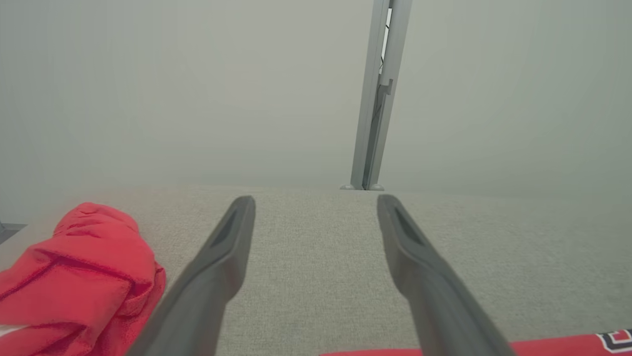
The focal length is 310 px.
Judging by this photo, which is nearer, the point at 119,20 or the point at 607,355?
the point at 607,355

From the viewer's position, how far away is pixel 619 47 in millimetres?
631

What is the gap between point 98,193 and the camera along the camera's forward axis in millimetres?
430

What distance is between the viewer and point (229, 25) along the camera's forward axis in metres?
0.604

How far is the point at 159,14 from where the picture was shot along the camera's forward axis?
0.592 metres

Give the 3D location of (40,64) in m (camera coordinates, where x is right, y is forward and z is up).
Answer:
(-0.583, 0.623, 0.239)

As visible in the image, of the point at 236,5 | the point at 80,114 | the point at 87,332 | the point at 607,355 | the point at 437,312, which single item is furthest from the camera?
the point at 80,114

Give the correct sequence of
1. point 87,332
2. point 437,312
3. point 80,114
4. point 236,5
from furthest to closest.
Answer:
point 80,114, point 236,5, point 87,332, point 437,312

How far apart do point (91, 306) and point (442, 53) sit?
0.705 m

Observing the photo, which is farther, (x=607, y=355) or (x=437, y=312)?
(x=607, y=355)

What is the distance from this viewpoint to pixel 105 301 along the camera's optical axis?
21.2cm

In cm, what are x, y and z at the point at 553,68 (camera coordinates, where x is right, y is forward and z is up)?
(52.9, 65.8, 24.3)

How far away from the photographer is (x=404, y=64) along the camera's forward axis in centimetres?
65.9

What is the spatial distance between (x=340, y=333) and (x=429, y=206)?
24.6 cm

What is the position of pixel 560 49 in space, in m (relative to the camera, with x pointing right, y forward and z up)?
(0.533, 0.639, 0.279)

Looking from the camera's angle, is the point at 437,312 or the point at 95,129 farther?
the point at 95,129

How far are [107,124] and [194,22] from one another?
0.310 metres

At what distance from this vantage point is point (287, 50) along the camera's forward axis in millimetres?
627

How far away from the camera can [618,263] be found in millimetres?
339

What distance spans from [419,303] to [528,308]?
268 millimetres

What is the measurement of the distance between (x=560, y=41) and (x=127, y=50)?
3.017 ft

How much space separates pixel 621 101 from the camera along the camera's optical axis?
68.5 centimetres

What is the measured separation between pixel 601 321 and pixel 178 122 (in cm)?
75.0
